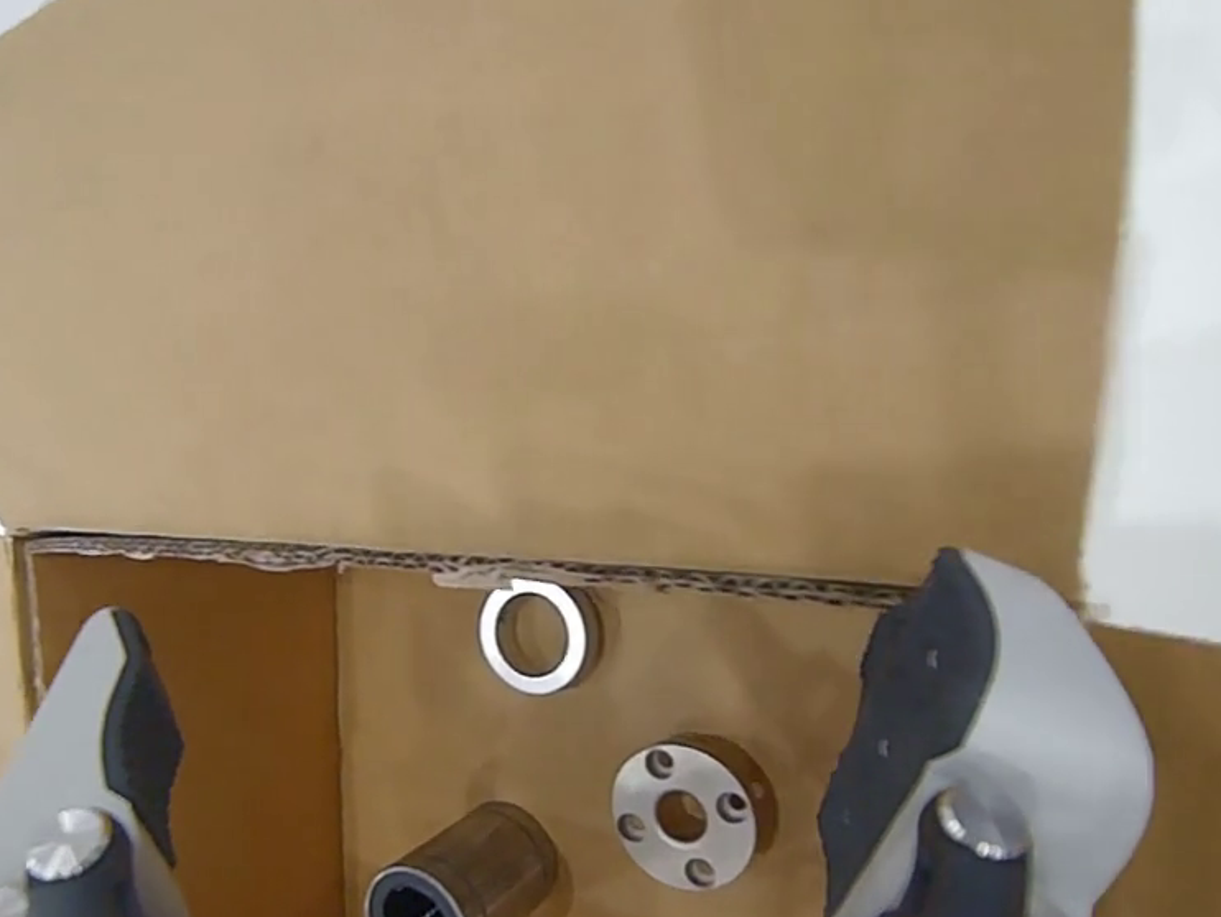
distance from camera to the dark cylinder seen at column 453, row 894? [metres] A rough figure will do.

roughly 0.29m

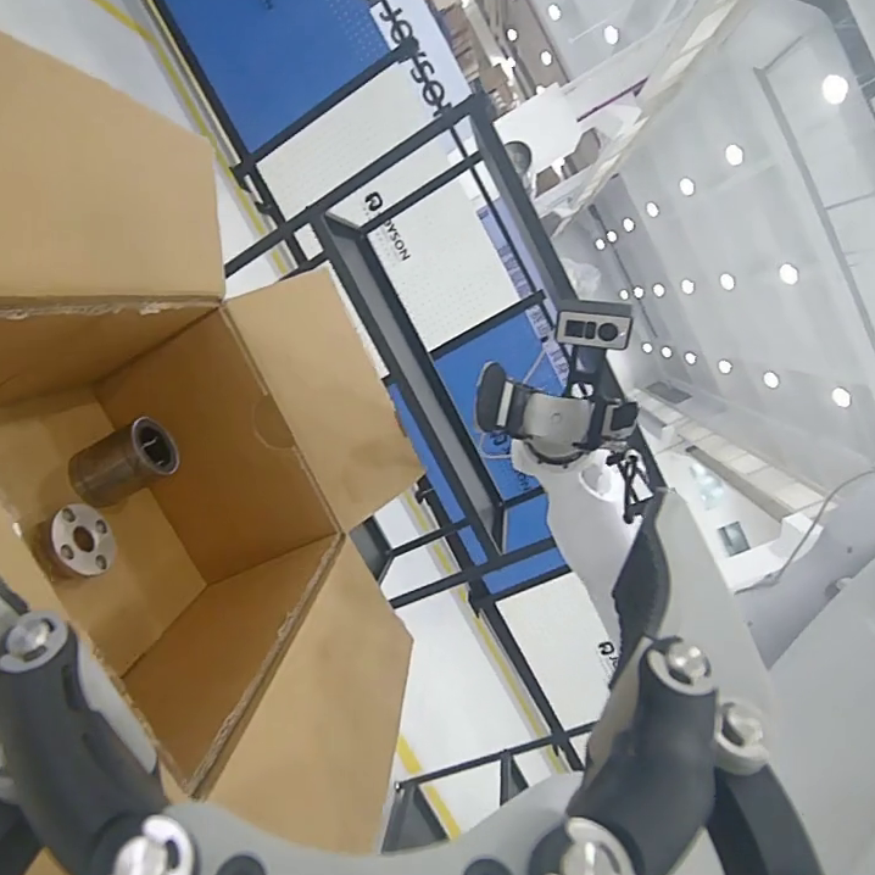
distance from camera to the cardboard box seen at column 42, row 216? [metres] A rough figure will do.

roughly 0.28m

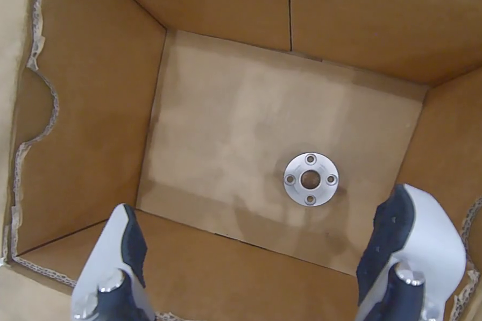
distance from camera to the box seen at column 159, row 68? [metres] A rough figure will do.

roughly 0.29m

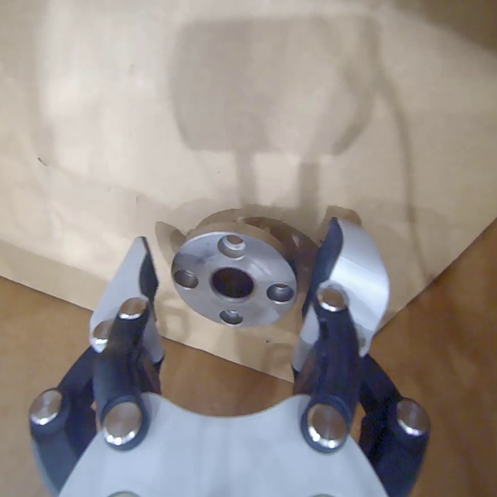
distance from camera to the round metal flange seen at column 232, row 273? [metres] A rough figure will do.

roughly 0.11m

